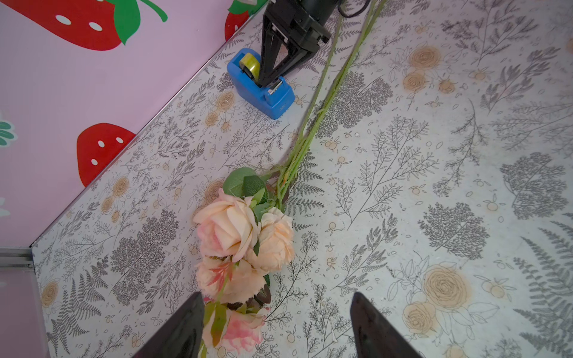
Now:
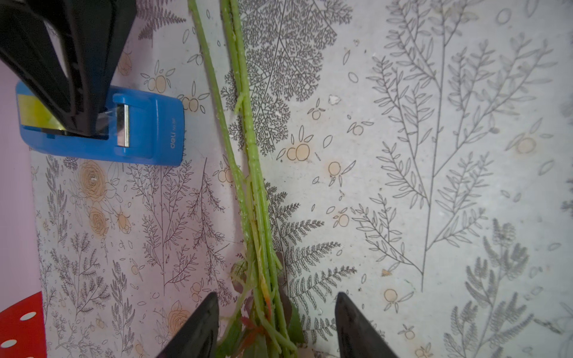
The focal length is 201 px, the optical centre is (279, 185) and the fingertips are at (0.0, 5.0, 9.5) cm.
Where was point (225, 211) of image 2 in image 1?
[281, 150]
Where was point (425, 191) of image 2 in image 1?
[371, 188]
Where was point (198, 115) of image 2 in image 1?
[298, 106]
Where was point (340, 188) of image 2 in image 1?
[338, 168]
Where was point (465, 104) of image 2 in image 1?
[403, 164]
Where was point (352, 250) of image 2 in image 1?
[327, 196]
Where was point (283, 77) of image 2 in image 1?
[343, 115]
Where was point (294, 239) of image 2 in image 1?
[304, 178]
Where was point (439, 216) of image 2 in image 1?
[372, 201]
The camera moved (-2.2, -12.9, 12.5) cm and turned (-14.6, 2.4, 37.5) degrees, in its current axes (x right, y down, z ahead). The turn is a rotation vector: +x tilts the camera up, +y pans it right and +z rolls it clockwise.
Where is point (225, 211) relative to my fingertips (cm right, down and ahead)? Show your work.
In image 1: (281, 150)
Lens distortion: small
Corrected for the turn = (281, 150) rotated by (14.6, -2.4, -37.5) degrees = (232, 107)
Disparity in y = 107 - 211 = -104 px
Pixels from centre = 107 - 185 = -78 px
Depth = (focal length · move down - pixels from centre · move ahead) / disparity = (201 · (-12.9) - (-78) · 12.5) / (-104) = (-2592.9 - (-975)) / (-104) = -1617.9 / (-104) = 15.6 cm
Right of the camera = (x - centre x) · depth / focal length = (225 - 279) · 15.6 / 201 = -4.2 cm
Down from the camera = (y - centre y) · depth / focal length = (211 - 185) · 15.6 / 201 = 2.0 cm
From the fingertips = (right, down, depth) - fingertips = (-4.2, 2.0, 15.6) - (0.0, 5.0, 9.5) = (-4.2, -3.0, 6.1) cm
Between the fingers? no
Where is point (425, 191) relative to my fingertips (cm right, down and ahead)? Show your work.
In image 1: (371, 188)
Lens distortion: small
Corrected for the turn = (371, 188) rotated by (14.6, -2.4, -37.5) degrees = (333, 82)
Disparity in y = 82 - 191 = -109 px
Pixels from centre = 82 - 185 = -103 px
Depth = (focal length · move down - pixels from centre · move ahead) / disparity = (201 · (-12.9) - (-103) · 12.5) / (-109) = (-2592.9 - (-1287.5)) / (-109) = -1305.4 / (-109) = 12.0 cm
Right of the camera = (x - centre x) · depth / focal length = (425 - 279) · 12.0 / 201 = 8.7 cm
Down from the camera = (y - centre y) · depth / focal length = (191 - 185) · 12.0 / 201 = 0.4 cm
From the fingertips = (right, down, depth) - fingertips = (8.7, 0.4, 12.0) - (0.0, 5.0, 9.5) = (8.7, -4.6, 2.5) cm
Between the fingers? no
